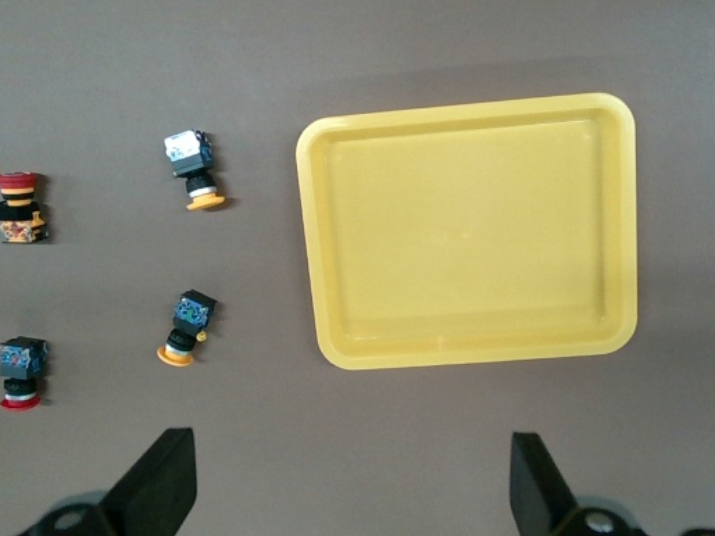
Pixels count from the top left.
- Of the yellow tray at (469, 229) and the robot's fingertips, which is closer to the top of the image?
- the yellow tray at (469, 229)
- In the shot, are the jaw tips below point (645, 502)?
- no
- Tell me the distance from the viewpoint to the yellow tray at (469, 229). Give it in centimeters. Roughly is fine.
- about 57 cm
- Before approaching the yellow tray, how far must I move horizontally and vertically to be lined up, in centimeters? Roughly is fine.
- right: 9 cm, up: 3 cm
